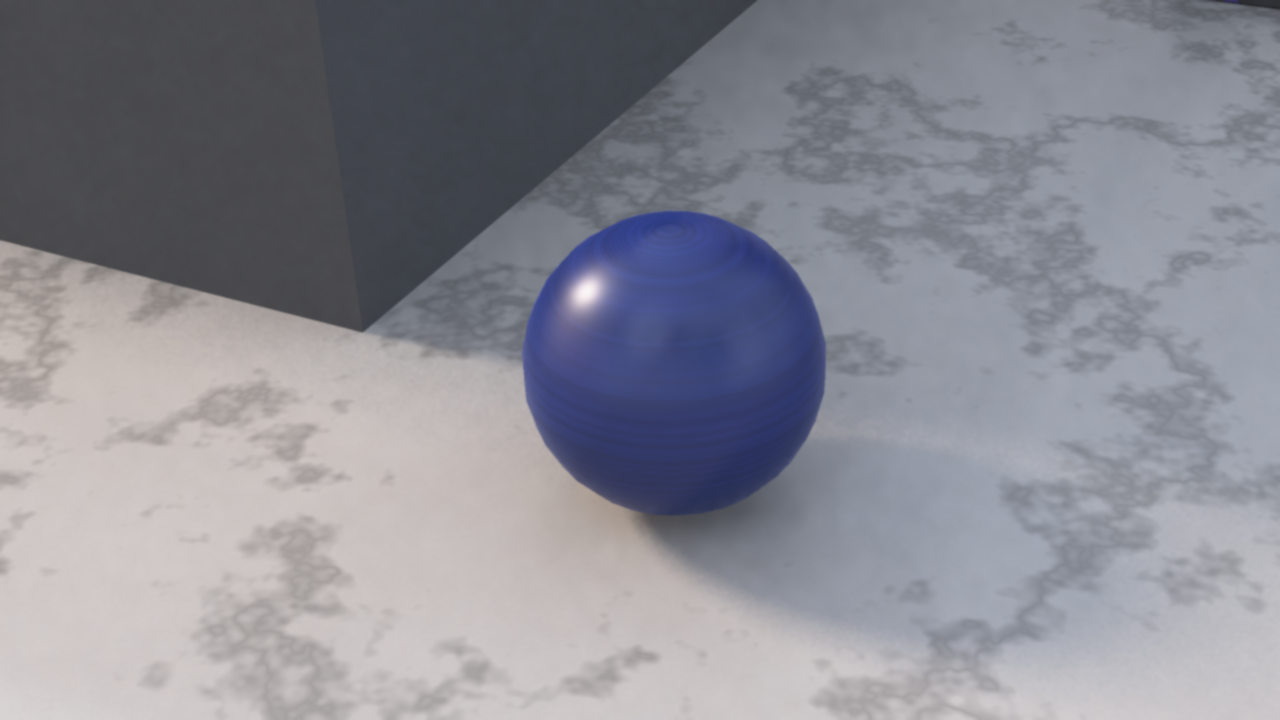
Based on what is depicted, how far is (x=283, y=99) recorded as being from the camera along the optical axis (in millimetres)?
287

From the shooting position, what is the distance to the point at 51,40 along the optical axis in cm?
30.6

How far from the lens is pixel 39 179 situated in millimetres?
325

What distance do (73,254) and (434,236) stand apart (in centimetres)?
6.9

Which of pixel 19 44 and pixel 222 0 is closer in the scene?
pixel 222 0

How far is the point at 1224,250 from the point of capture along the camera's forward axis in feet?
1.04

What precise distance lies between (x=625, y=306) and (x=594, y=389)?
0.46 inches

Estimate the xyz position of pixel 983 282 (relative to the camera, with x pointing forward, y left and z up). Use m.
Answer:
(0.312, -0.060, 0.013)

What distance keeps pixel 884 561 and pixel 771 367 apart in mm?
34

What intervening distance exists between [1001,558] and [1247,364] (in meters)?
0.07

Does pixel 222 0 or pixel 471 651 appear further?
pixel 222 0

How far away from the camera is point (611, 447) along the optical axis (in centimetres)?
23.8

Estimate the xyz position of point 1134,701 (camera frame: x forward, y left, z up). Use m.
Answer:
(0.224, -0.062, -0.042)

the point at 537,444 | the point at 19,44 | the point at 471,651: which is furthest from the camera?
the point at 19,44

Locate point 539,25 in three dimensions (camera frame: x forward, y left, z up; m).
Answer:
(0.337, 0.019, 0.063)

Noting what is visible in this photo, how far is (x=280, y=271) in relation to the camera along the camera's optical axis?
30.8 cm

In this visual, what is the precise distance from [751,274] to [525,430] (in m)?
0.06

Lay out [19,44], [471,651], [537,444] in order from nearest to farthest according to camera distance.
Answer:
[471,651]
[537,444]
[19,44]

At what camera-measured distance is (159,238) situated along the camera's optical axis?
31.8 centimetres

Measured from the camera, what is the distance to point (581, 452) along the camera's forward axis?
242 mm

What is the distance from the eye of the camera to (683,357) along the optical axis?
0.23 m

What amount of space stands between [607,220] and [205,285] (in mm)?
74
